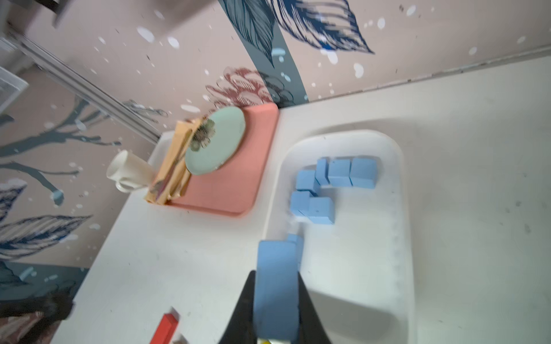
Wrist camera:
Q1. Which way does the blue cube located at column 364, row 165 travel if it's shoved outward, away from the photo's middle, right or left?
1) left
2) right
A1. 2

Q2. To spot the blue cube located at column 364, row 165 near the beginning of an edge-to-edge sweep of the photo, should the sweep begin at the left or right edge?
1) right
2) left
A2. 1

